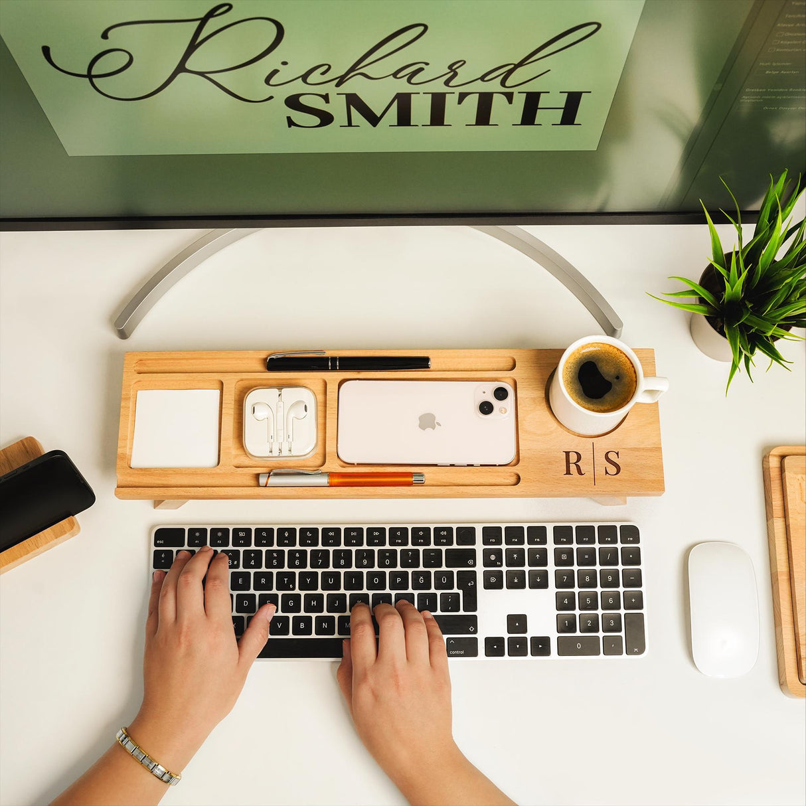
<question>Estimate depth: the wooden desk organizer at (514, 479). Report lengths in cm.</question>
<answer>71.6 cm</answer>
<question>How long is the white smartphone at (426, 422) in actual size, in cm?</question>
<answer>14.6 cm</answer>
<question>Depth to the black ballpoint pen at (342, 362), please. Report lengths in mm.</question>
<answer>730 mm</answer>
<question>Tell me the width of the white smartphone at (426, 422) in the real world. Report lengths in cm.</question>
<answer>6.8 cm</answer>
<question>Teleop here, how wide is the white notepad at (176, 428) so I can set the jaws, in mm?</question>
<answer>74 mm</answer>
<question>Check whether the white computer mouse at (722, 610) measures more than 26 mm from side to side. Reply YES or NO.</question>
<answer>YES</answer>
